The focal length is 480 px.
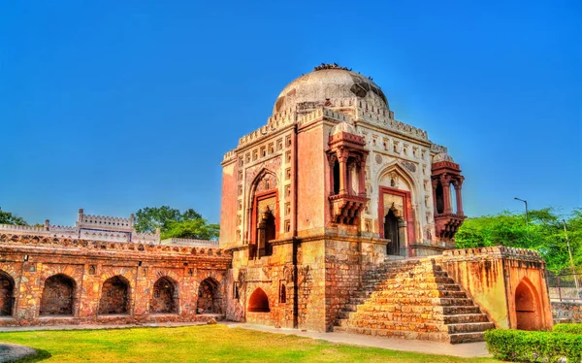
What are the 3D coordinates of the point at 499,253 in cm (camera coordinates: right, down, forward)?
(637, 221, 1472)

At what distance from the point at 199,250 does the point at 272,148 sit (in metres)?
5.91

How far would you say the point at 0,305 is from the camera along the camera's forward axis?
1875 cm

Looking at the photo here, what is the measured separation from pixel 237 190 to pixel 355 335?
10.8 meters

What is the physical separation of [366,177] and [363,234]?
2.50 meters

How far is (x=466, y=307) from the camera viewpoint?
48.0 ft

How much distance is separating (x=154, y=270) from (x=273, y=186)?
6.37 meters

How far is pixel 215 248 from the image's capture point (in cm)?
2300

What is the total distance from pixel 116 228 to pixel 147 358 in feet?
79.4

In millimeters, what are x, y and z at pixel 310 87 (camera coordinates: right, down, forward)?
(962, -4527, 23266)

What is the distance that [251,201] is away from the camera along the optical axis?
22.9 m

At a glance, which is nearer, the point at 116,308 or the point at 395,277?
the point at 395,277

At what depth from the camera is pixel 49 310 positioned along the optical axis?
19672mm

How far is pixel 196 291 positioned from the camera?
72.1ft

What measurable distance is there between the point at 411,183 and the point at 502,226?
1832 centimetres

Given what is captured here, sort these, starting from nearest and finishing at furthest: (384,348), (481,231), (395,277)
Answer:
(384,348) < (395,277) < (481,231)

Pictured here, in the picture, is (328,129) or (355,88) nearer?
(328,129)

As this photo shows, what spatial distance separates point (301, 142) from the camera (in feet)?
66.2

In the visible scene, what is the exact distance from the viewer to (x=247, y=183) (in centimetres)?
2325

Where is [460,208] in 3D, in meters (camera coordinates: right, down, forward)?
(7.84, 1.24, 22.28)

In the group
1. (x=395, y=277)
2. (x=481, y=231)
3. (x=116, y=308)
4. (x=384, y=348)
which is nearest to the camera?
(x=384, y=348)

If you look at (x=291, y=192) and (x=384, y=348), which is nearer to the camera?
(x=384, y=348)

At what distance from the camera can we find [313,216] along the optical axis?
732 inches
